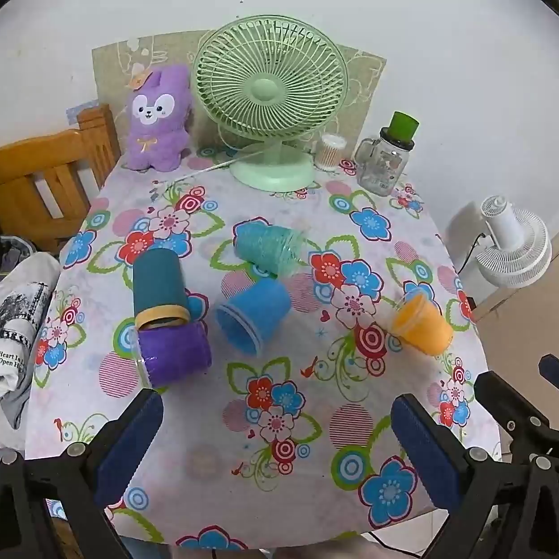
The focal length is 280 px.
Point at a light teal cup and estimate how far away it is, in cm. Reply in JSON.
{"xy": [270, 249], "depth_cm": 34.3}
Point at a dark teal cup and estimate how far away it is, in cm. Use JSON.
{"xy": [158, 287], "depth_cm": 29.8}
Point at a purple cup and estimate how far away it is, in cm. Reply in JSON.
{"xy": [176, 354], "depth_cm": 26.3}
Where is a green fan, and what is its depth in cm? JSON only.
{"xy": [270, 96], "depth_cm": 28.2}
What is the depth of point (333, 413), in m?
0.31
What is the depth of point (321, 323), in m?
0.36
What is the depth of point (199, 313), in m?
0.35
